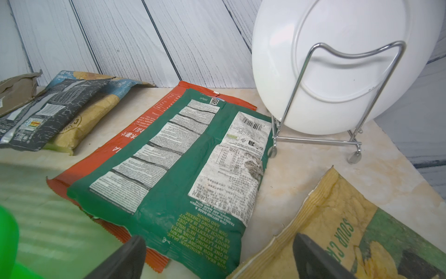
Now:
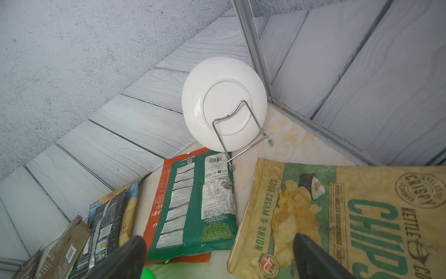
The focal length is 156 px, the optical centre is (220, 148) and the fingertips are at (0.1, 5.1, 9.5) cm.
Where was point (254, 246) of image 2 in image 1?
out of view
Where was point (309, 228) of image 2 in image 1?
out of view
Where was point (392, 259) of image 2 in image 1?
out of view
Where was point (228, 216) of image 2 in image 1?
[235, 225]
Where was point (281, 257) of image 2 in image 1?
out of view
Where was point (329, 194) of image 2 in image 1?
out of view
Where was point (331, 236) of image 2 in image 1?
out of view
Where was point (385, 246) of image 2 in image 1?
out of view
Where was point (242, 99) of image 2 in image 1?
[400, 41]
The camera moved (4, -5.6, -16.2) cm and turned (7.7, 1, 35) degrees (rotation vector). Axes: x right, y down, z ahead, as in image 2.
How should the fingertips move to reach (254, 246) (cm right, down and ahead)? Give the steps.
In image 1: out of view, so can't triangulate
Depth by eye ≈ 26.7 cm
Right of the camera ≈ 5.9 cm
Down from the camera ≈ 15.7 cm
From the fingertips = (right, down, depth) − fingertips = (5.9, 15.7, 26.7) − (0.1, 5.1, 9.5) = (5.8, 10.6, 17.2) cm
If I closed now, would that point be between the fingertips? no
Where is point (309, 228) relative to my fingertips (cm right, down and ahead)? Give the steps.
In image 1: out of view, so can't triangulate
Depth by eye ≈ 24.2 cm
Right of the camera ≈ 13.8 cm
Down from the camera ≈ 11.6 cm
From the fingertips = (right, down, depth) − fingertips = (13.8, 11.6, 24.2) − (0.1, 5.1, 9.5) = (13.7, 6.5, 14.7) cm
If I closed now, would that point be between the fingertips? no
